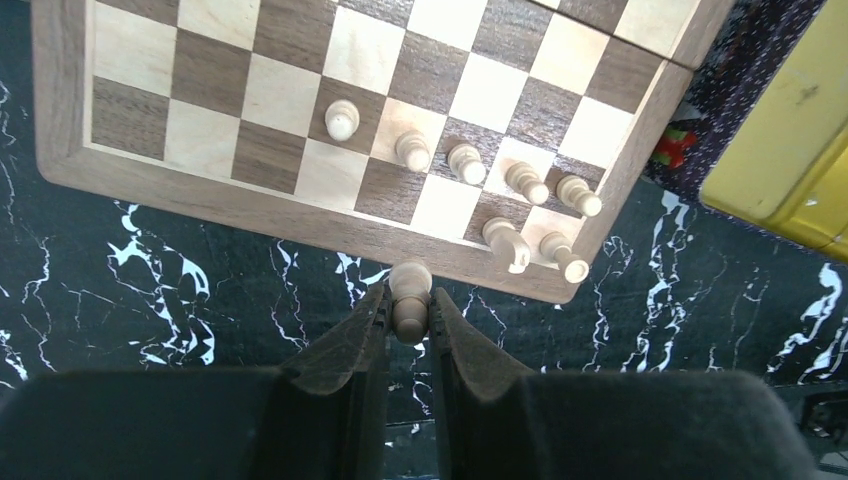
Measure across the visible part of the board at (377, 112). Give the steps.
Physical size ≈ 28.6 cm
Opposite edges: (34, 32), (638, 174)
Size in pixels = √((638 - 34)² + (174 - 32)²) = 620 px
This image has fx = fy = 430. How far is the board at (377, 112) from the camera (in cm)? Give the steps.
Depth = focal length × physical size / size in pixels = 430 × 28.6 / 620 = 19.8 cm
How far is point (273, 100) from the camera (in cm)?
19.6
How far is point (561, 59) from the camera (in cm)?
20.2
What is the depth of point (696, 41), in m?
0.206
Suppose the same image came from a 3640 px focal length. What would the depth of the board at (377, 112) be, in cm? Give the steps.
Depth = focal length × physical size / size in pixels = 3640 × 28.6 / 620 = 167.9 cm
